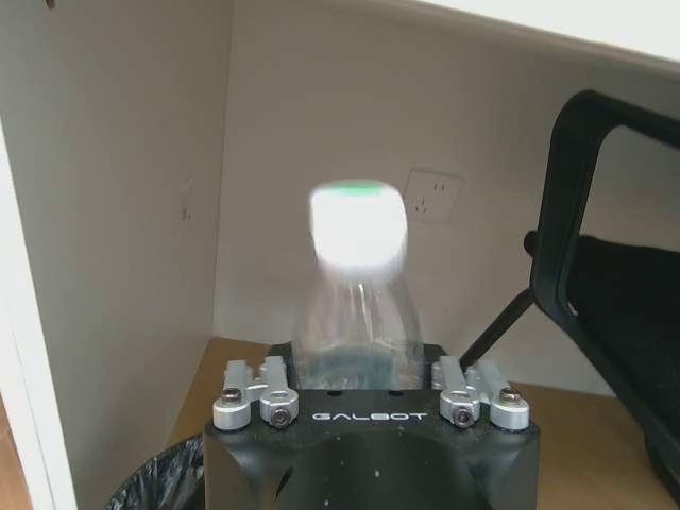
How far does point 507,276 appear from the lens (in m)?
0.78

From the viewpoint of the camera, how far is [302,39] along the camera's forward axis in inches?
23.24

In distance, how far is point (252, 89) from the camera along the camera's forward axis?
2.008 ft

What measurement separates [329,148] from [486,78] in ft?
0.85

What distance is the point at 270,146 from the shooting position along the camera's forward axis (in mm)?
649

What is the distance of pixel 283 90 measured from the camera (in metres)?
0.61

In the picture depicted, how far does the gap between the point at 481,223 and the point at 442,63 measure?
0.905 feet

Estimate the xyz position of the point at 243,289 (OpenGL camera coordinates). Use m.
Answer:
(-0.173, -0.058, -0.772)

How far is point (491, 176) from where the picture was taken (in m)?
0.69

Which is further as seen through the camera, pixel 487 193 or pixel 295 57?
pixel 487 193

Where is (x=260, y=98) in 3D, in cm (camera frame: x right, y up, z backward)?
(-11.4, 23.9, -61.7)

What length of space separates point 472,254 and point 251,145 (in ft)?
1.41

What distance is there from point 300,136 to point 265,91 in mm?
82

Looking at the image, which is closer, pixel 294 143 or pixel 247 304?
pixel 294 143

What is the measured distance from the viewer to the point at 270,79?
0.61m

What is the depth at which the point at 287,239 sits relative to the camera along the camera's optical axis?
726 millimetres

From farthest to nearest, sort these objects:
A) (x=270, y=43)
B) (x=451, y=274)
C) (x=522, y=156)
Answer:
(x=451, y=274) > (x=522, y=156) > (x=270, y=43)
